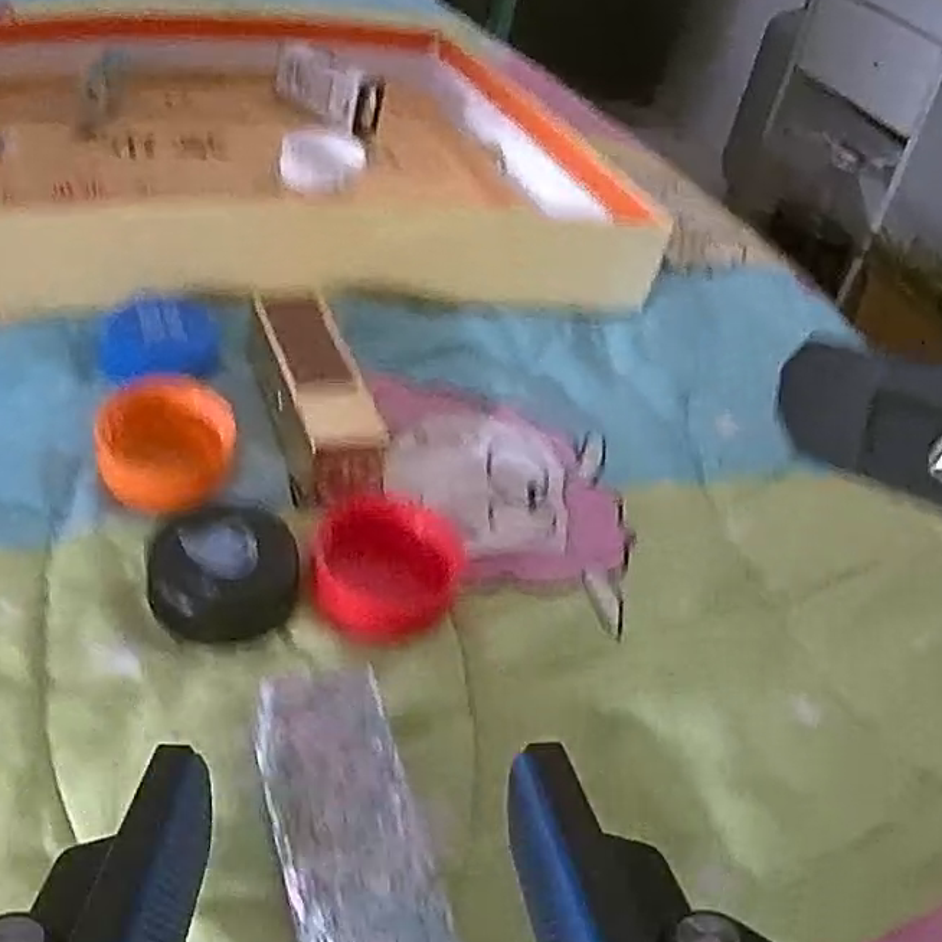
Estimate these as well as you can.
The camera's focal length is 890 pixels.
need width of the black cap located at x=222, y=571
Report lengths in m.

0.030

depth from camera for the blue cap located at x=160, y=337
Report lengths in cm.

20.6

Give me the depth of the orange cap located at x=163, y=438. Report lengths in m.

0.196

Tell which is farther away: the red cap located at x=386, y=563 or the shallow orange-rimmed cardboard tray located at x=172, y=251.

shallow orange-rimmed cardboard tray

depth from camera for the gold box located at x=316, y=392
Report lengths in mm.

195

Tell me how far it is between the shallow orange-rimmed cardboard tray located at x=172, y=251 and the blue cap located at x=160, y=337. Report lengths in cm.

3.1

